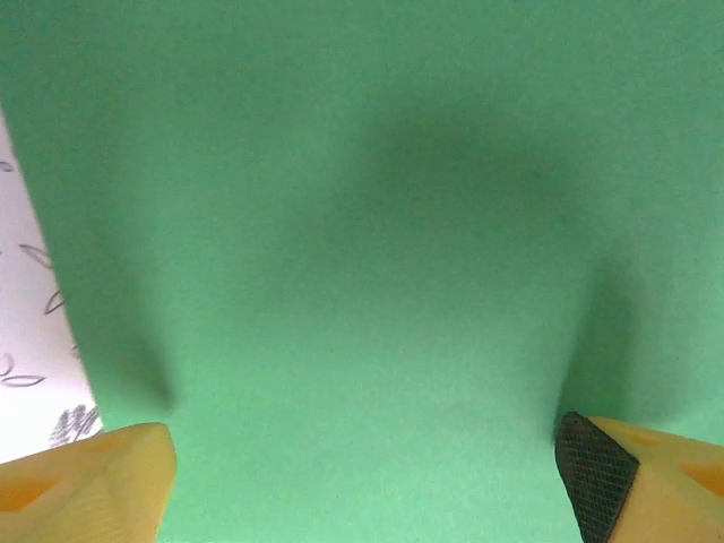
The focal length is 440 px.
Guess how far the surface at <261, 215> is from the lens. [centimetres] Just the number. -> 8.5
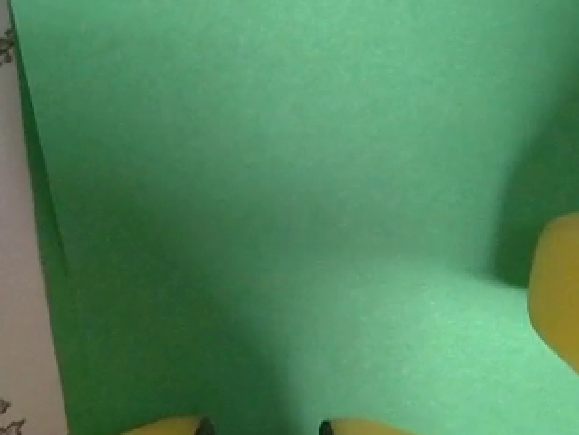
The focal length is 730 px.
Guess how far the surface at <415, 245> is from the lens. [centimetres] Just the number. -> 9.7
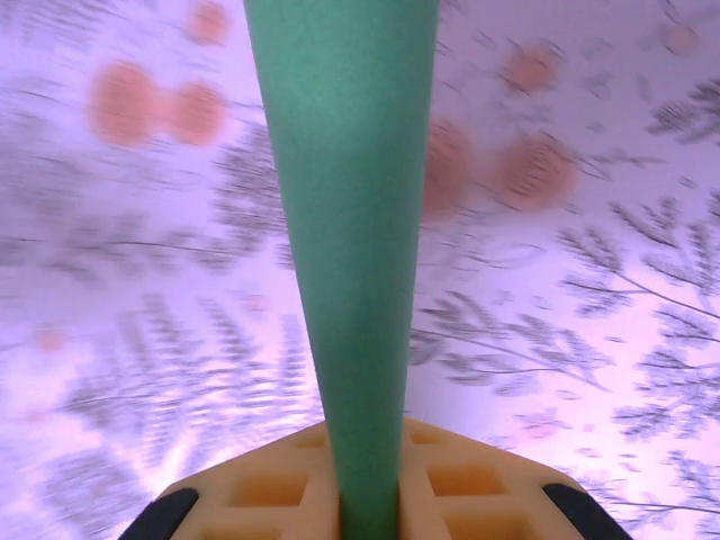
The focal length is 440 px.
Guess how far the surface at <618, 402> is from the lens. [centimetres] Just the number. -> 16.3
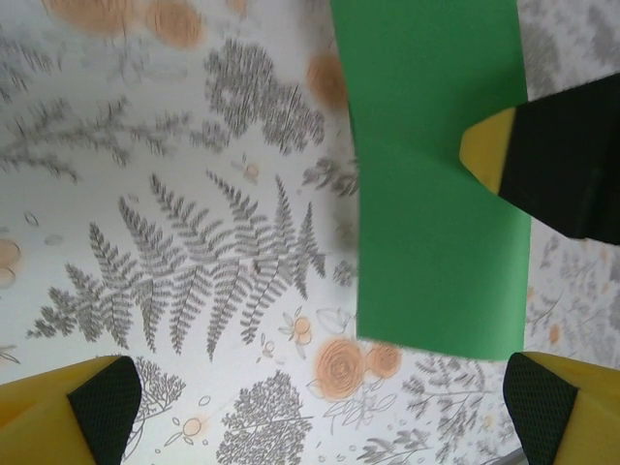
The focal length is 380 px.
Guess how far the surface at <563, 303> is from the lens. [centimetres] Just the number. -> 42.3
